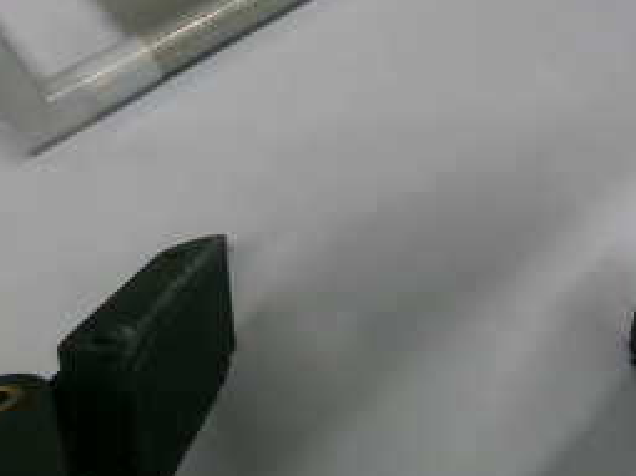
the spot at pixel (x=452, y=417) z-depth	100 mm
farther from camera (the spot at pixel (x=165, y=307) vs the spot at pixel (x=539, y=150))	the spot at pixel (x=539, y=150)
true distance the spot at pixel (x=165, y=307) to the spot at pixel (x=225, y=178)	61 mm
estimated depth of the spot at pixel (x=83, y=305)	119 mm
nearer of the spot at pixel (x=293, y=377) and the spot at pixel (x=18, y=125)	the spot at pixel (x=293, y=377)
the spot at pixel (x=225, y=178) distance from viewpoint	130 mm
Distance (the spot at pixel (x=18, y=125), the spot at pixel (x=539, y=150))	120 mm
